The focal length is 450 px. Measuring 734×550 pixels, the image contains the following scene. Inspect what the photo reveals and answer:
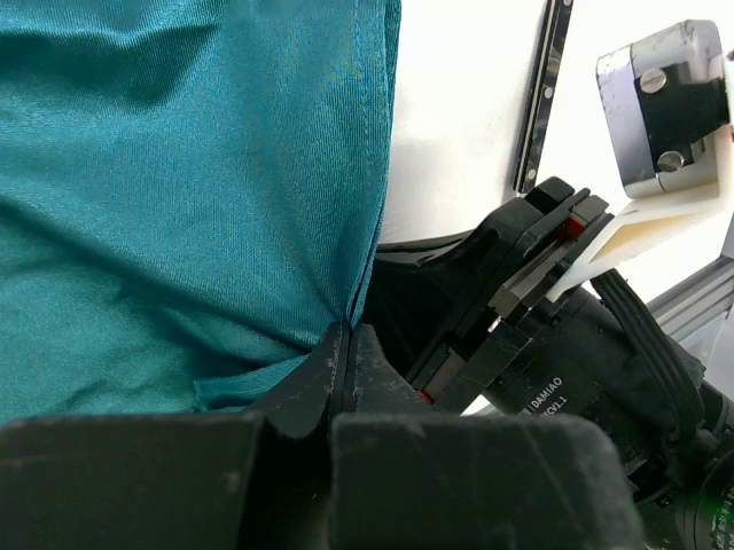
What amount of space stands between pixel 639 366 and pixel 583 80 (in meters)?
0.207

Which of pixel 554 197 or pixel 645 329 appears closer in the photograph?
pixel 645 329

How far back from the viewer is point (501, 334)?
5.43 inches

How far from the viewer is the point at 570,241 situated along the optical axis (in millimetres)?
149

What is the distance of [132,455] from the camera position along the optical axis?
0.032 meters

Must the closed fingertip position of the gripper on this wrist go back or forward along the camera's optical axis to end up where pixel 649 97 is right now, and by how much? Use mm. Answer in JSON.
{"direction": "back", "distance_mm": 41}

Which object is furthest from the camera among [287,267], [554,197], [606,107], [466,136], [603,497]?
[466,136]

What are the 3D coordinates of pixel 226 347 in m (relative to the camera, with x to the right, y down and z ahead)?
(-0.073, 0.034, 0.227)

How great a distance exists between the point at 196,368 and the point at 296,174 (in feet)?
0.382

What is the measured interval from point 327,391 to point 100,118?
15.5 centimetres

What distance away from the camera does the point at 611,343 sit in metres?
0.145

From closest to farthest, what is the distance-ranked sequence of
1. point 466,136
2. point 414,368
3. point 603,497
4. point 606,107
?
point 603,497
point 606,107
point 414,368
point 466,136

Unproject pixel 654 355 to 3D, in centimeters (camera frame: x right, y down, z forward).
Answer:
(8.5, 2.2, 13.4)

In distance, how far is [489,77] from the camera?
0.786 feet

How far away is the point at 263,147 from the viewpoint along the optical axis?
197 mm

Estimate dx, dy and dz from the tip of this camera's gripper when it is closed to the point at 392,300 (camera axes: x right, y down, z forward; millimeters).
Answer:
(15, -8, 40)

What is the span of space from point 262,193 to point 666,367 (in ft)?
0.556

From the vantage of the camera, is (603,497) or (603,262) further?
(603,262)

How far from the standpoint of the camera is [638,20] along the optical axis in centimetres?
27.5

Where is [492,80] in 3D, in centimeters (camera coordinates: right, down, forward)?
(6.6, -10.9, 24.2)

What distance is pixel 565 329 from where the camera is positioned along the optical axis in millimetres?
148

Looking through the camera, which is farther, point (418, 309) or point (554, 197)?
point (418, 309)

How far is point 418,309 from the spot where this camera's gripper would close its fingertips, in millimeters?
40

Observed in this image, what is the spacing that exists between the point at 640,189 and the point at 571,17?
0.183m

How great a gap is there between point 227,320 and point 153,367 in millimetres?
44

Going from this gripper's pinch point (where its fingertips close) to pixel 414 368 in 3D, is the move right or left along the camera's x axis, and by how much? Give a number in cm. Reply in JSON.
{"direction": "right", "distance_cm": 2.3}

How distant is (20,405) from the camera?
0.202m
